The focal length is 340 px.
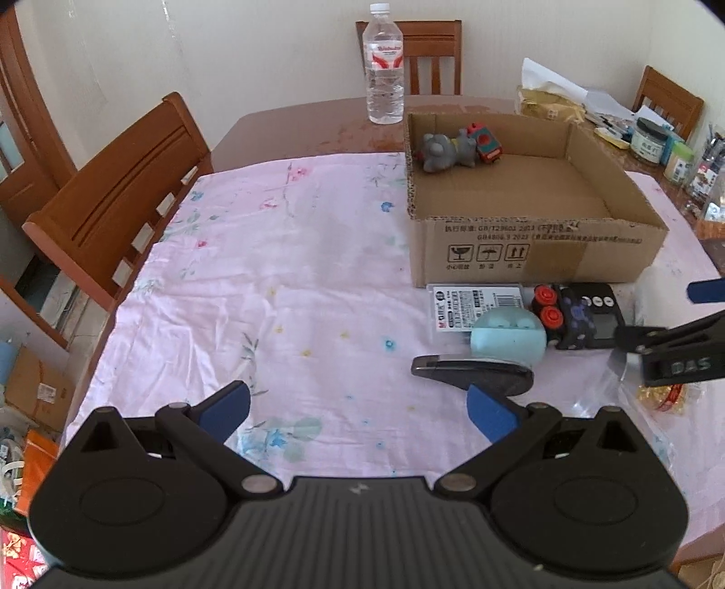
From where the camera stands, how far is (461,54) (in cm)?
93.6

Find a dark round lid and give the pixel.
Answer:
(476,374)

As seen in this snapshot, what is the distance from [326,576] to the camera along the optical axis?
3.7 centimetres

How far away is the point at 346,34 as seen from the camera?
0.953 metres

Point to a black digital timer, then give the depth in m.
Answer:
(603, 317), 0.240 m

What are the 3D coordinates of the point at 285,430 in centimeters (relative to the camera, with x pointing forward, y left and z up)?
(22.2, 5.1, -8.9)

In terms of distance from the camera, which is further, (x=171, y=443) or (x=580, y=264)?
(x=580, y=264)

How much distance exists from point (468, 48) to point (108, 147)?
1235 millimetres

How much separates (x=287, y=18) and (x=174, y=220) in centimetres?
106.0

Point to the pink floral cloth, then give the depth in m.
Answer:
(272,272), 0.314 m

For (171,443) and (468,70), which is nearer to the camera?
(171,443)

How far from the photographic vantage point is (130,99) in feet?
3.518

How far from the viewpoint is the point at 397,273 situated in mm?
302

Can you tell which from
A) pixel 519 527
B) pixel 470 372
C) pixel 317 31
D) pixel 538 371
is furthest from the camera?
pixel 317 31

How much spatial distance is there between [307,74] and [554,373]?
132.8 centimetres

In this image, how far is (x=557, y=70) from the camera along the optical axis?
964 millimetres

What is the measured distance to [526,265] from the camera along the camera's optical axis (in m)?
0.255

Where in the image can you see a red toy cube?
(486, 143)

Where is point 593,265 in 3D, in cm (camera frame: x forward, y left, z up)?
(24.5, -20.8, 3.4)

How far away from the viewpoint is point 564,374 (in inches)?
8.76

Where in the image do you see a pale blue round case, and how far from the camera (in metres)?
[508, 340], 0.218 metres

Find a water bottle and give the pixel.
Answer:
(384, 64)

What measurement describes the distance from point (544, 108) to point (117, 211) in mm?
728
